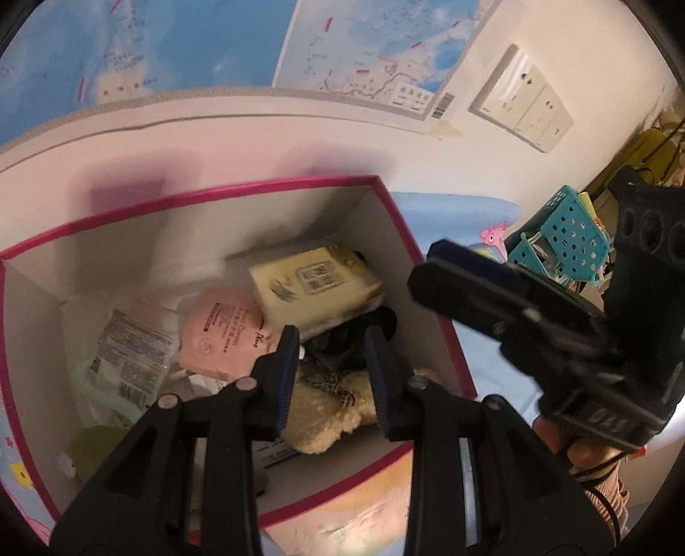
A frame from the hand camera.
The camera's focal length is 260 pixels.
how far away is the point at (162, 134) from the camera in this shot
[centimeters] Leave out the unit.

12.0

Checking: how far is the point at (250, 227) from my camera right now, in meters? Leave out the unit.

0.183

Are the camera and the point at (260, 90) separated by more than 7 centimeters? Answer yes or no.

yes

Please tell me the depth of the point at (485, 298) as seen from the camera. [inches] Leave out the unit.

3.1

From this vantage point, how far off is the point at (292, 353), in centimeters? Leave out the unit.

10.0

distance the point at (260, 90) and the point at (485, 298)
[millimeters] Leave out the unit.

157

